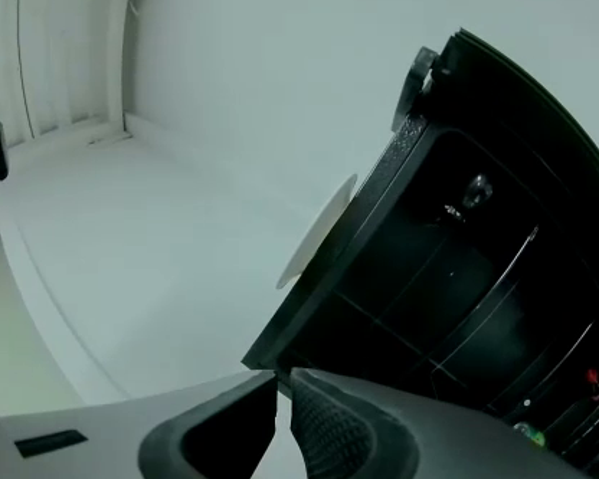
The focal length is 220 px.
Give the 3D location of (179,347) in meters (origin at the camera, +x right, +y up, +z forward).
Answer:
(-0.379, -0.335, 0.574)

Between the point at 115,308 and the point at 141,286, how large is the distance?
0.396 ft

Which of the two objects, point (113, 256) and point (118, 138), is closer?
point (113, 256)

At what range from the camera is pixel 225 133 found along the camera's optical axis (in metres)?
1.04

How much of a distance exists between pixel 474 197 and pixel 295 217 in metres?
0.87

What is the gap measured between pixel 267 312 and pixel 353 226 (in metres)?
0.66

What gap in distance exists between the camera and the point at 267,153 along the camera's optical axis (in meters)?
0.98

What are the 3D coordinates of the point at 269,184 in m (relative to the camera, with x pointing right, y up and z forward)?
(-0.141, 0.267, 1.042)

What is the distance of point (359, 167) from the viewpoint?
0.81 m

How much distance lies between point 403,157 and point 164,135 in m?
1.55

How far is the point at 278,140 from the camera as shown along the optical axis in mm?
926

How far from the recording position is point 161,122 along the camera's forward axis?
3.915ft

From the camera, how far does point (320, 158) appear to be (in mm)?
874

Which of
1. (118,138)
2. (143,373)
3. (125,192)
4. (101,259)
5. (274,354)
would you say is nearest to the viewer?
(274,354)

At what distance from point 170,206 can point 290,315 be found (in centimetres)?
102.8

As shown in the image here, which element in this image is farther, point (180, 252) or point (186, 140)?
point (186, 140)

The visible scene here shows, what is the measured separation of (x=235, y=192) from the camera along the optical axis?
115.9 centimetres

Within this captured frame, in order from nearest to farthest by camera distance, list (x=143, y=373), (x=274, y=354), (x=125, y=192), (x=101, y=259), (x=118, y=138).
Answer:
(x=274, y=354), (x=143, y=373), (x=101, y=259), (x=125, y=192), (x=118, y=138)

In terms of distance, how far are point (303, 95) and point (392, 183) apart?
0.79m

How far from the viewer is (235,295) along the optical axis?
2.583 feet

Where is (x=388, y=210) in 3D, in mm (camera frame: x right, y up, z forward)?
(83, 28, 199)

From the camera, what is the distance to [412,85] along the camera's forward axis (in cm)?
15.6
